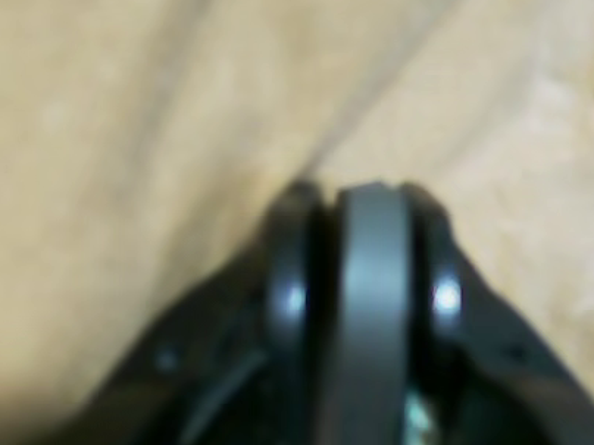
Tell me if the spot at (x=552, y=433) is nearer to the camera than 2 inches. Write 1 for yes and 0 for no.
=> 0
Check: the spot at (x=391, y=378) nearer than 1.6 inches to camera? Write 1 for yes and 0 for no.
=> 0
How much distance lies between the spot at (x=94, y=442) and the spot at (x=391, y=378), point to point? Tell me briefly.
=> Around 1.4 inches, point to point.
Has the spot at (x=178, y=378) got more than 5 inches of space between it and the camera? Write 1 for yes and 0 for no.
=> 0
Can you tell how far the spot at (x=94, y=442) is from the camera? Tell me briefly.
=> 2.9 inches from the camera.
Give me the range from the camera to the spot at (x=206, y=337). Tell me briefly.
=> I'd estimate 3.6 inches.
